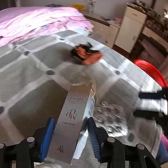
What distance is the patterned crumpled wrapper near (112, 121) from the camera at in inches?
Roughly 6.5 inches.
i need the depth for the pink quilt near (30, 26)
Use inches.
Approximately 23.1 inches.
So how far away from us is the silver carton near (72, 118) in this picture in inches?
That's 4.4 inches.
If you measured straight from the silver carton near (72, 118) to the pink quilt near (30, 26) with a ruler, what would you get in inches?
About 29.7 inches apart.
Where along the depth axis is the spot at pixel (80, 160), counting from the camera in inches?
Close to 4.6 inches.
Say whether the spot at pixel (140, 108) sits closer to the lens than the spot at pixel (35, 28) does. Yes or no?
yes
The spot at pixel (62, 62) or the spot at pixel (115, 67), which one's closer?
It looks like the spot at pixel (62, 62) is nearer.
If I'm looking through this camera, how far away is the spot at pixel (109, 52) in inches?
About 12.4 inches from the camera.
